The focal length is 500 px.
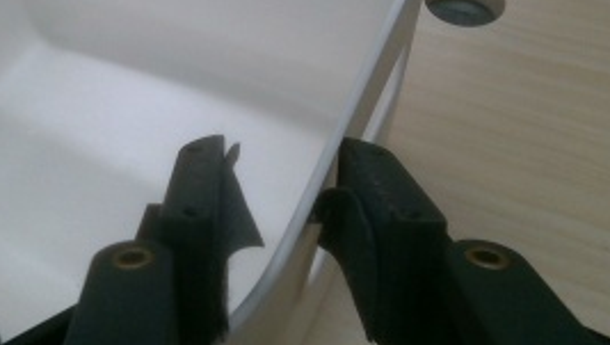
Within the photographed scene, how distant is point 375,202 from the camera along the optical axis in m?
0.080

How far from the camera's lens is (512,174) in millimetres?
265

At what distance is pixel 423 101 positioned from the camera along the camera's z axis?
287mm

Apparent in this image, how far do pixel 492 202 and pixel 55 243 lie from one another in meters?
0.216

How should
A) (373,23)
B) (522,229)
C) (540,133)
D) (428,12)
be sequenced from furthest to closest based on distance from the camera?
(428,12)
(540,133)
(522,229)
(373,23)

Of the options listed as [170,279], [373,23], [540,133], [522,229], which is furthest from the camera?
[540,133]

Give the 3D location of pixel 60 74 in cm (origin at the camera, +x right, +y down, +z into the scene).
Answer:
(-14.9, -6.0, 28.3)

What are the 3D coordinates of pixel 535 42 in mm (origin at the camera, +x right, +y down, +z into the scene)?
(134, -77, 307)

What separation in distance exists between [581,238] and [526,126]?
2.48 inches

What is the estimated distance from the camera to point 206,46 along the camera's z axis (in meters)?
0.265

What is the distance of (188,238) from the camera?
7.2cm

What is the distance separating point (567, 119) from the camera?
0.920 feet

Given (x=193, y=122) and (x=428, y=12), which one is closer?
(x=193, y=122)

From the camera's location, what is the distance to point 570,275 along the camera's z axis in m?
0.240

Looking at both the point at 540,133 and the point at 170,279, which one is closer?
the point at 170,279

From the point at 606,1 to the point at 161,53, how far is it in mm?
271

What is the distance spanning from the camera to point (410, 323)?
0.253ft

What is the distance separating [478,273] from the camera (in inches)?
2.73

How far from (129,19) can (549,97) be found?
0.779 feet

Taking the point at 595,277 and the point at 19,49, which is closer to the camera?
the point at 595,277

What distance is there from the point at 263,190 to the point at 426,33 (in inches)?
5.81

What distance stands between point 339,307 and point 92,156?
0.494ft

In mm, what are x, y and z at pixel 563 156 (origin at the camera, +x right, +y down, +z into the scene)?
(128, -9, 270)
